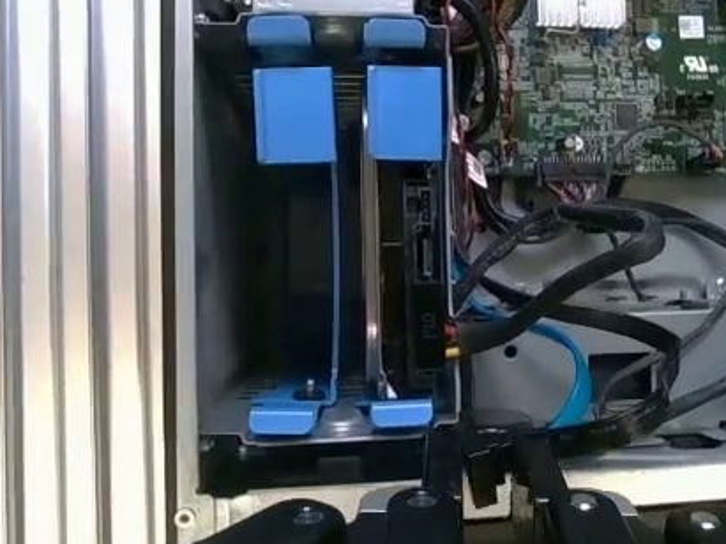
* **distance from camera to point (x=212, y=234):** 21 cm
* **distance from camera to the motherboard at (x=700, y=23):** 33 cm
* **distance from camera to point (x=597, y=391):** 25 cm
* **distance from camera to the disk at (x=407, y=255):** 20 cm
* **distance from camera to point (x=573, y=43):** 33 cm
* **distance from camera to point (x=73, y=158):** 34 cm
